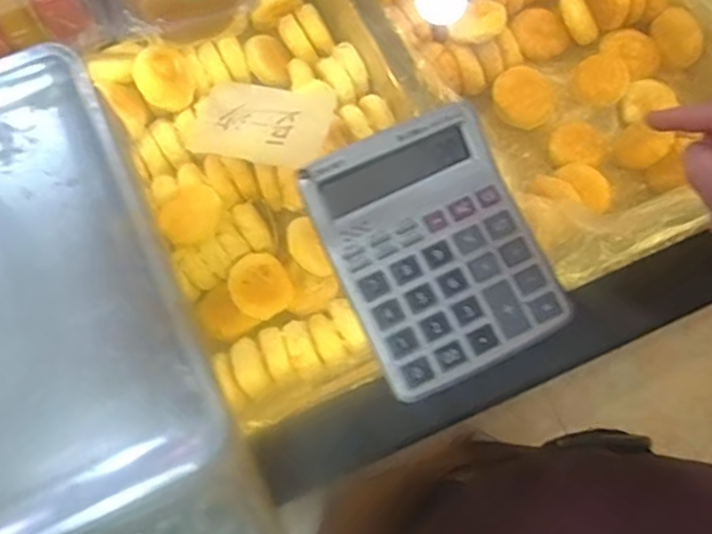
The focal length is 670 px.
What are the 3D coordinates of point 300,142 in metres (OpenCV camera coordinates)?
(-0.057, -0.127, 0.679)

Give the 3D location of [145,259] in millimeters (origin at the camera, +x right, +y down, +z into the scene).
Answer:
(-108, -4, 340)

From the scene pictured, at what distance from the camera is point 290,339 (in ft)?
2.15

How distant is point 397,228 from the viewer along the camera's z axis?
0.45 meters

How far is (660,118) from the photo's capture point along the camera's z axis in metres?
0.44

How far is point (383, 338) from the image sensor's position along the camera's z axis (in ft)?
1.44

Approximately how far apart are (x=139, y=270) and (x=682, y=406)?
1467mm

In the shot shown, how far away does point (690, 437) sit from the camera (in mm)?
1495

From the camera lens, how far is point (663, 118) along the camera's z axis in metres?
0.43

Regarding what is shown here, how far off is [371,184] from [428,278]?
0.243 feet

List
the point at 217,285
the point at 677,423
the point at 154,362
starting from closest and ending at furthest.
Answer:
the point at 154,362 < the point at 217,285 < the point at 677,423

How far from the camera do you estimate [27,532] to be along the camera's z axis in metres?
0.30

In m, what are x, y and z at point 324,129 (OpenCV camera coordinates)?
(-0.033, -0.143, 0.693)

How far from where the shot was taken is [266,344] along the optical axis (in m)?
0.65

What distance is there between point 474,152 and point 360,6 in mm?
392

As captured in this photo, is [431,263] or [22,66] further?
[431,263]

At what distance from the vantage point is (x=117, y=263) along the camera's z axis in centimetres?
34.0

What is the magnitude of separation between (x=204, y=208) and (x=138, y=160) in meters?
0.10

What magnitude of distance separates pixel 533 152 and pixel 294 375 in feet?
1.26

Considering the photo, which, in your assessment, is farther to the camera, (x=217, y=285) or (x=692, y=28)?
(x=692, y=28)

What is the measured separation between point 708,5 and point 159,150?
25.27 inches

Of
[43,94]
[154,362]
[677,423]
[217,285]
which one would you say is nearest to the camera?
[154,362]

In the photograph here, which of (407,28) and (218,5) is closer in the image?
(218,5)
